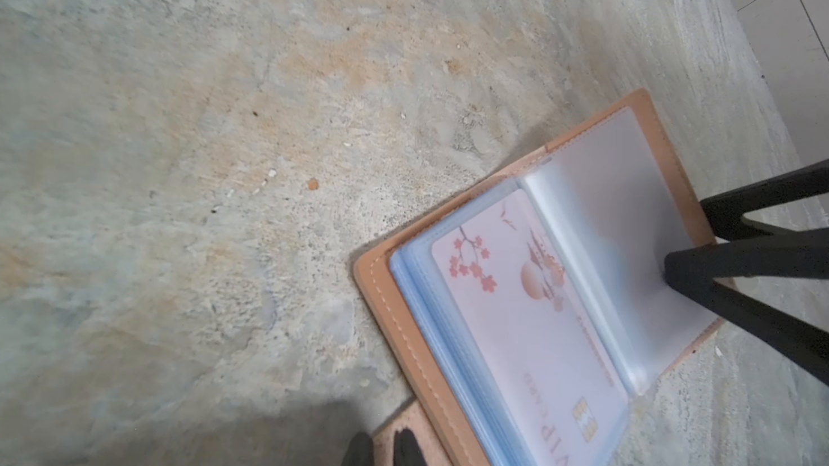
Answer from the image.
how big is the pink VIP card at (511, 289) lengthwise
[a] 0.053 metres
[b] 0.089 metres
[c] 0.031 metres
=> b
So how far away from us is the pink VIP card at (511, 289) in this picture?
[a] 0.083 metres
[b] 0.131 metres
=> b
